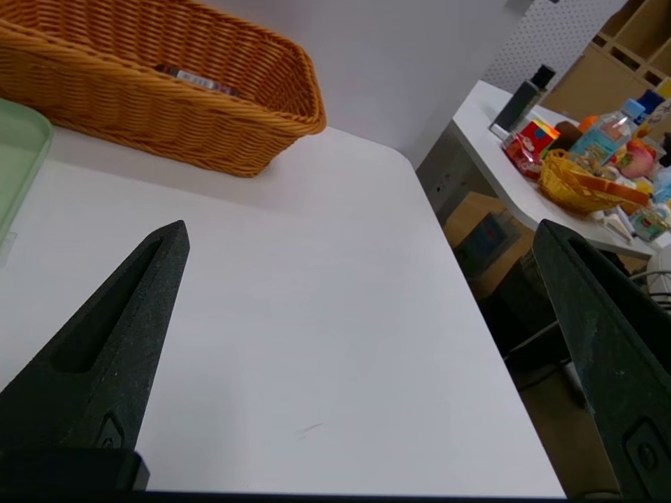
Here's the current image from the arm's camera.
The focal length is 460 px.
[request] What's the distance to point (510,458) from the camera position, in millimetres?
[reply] About 336 mm.
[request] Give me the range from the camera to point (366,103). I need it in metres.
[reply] About 0.579 m from the camera.
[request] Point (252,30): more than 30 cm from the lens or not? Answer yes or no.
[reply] yes
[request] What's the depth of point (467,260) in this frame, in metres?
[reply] The camera is 1.730 m from point (467,260).
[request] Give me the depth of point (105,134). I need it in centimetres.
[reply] About 37.9 cm from the camera.
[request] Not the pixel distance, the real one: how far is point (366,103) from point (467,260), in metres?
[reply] Roughly 1.258 m.
